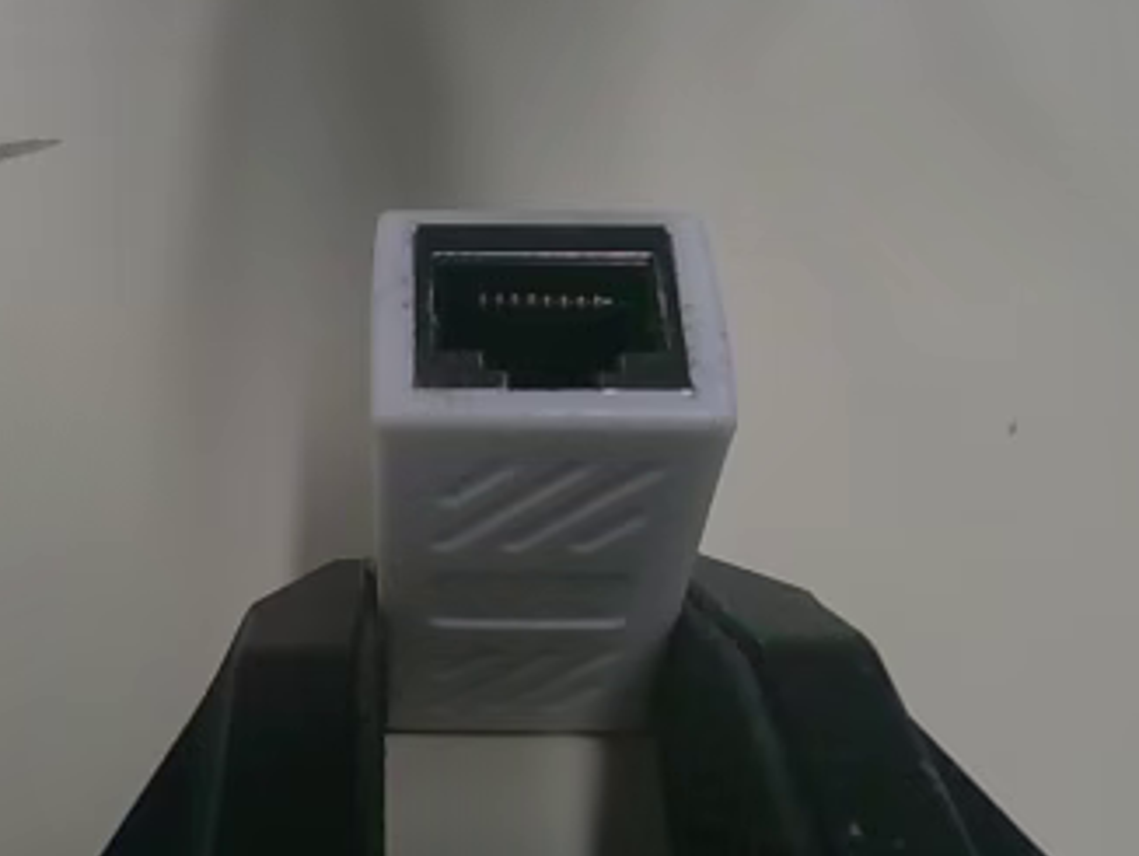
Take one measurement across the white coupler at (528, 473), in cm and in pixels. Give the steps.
Actual size ≈ 1.9 cm
Opposite edges: (379, 473), (717, 473)
Size in pixels = 717 − 379 = 338 px
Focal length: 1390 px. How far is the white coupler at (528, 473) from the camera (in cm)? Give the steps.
Depth = focal length × actual size ÷ size in pixels = 1390 × 1.9 ÷ 338 = 7.8 cm
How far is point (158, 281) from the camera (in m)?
0.13
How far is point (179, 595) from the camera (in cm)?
11.1
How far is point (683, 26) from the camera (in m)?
0.15
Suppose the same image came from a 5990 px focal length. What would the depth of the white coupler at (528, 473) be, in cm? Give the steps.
Depth = focal length × actual size ÷ size in pixels = 5990 × 1.9 ÷ 338 = 33.7 cm
